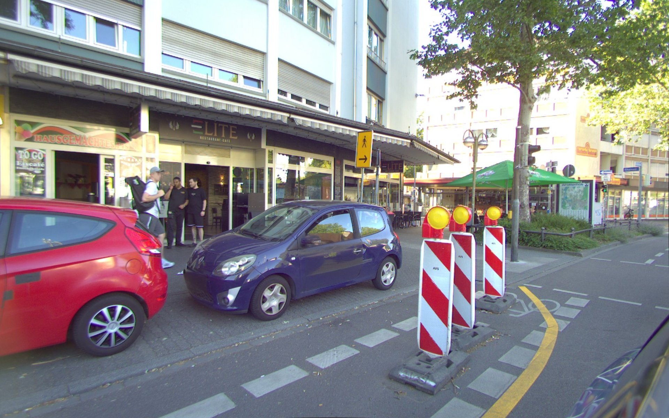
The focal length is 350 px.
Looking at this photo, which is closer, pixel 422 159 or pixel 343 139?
pixel 343 139

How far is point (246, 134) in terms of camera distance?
1049 centimetres

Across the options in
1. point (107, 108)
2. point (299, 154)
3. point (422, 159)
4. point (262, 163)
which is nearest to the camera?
point (107, 108)

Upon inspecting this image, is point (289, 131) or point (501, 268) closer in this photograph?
point (501, 268)

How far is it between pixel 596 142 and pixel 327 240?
34.5 m

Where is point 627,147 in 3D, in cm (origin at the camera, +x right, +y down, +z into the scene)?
(2849, -527, 3321)

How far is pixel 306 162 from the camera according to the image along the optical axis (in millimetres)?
12428

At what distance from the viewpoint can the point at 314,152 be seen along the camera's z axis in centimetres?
1275

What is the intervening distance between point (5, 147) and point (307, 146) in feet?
26.1

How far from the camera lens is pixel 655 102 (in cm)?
2142

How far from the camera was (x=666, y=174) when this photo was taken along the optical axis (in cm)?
3612

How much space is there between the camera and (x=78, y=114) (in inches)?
306

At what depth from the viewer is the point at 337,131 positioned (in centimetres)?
1000

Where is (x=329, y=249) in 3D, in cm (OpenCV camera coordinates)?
(-1, 62, 499)

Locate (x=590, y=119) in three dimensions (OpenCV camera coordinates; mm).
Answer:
(18903, -5961, 25075)

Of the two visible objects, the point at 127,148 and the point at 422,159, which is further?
the point at 422,159

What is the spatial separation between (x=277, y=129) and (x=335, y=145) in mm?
3228

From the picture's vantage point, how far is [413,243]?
11.5m

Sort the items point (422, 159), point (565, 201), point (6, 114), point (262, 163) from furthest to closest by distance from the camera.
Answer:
point (422, 159)
point (565, 201)
point (262, 163)
point (6, 114)

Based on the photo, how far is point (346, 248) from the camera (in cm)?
523

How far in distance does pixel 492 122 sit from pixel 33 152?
33.2 metres

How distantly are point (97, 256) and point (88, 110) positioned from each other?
625 cm

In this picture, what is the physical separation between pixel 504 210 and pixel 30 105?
16840 millimetres
